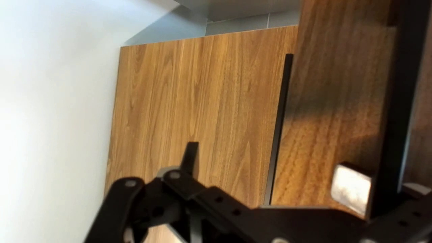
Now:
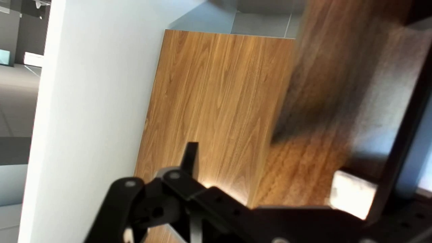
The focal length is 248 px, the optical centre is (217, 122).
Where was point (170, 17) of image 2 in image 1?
[125, 32]
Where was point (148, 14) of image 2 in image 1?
[96, 30]
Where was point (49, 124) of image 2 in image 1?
out of view
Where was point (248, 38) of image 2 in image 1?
[219, 37]
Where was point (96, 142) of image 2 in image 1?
[39, 200]
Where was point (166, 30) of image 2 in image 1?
[121, 48]
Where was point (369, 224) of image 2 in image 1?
on the gripper
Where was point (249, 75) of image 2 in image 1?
[227, 85]
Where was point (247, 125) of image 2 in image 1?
[233, 154]
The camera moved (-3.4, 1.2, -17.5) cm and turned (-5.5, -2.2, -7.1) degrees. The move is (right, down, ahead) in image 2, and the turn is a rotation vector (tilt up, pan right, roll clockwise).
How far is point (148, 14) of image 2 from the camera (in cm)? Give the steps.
Match in image 1: (96, 30)
Lens distortion: small
Without the rotation = (96, 30) rotated by (5.5, 2.2, 7.1) degrees = (117, -11)
Shift in x = 117 − 148 = -31 px
Pixels from centre = 117 − 217 = -100 px
Depth = (focal length × move right − pixels from centre × move ahead) / shift = (248 × (-3.4) − (-100) × (-17.5)) / (-31) = (-843.2 − 1750) / (-31) = -2593.2 / (-31) = 83.7 cm
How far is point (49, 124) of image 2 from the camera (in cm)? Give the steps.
Match in image 1: out of view, so can't triangulate
Depth by eye ≈ 72.3 cm
